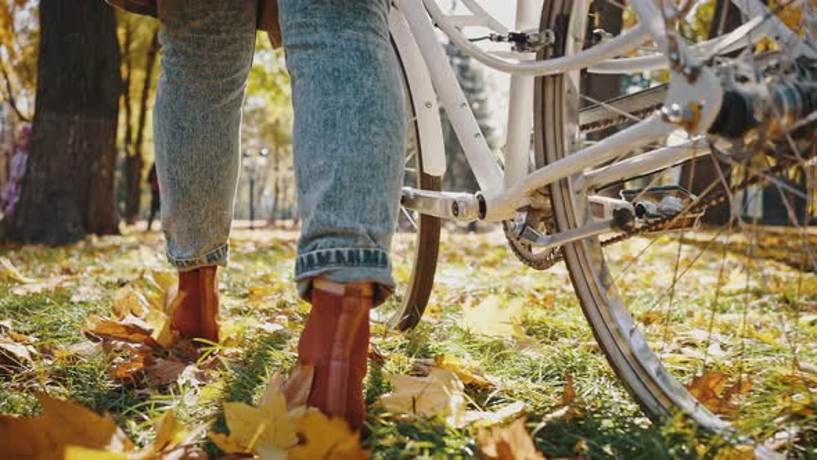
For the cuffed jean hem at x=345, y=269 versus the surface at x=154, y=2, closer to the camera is the cuffed jean hem at x=345, y=269.
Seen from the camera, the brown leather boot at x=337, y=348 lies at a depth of 1.51 m.
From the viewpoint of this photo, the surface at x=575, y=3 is 1.71 m away.
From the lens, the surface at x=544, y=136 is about 1.75 m away.
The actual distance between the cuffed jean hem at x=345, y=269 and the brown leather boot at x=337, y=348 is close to 0.11 m.
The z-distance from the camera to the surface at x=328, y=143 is 1.54 m.
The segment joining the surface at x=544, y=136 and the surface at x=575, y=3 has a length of 0.21 m.
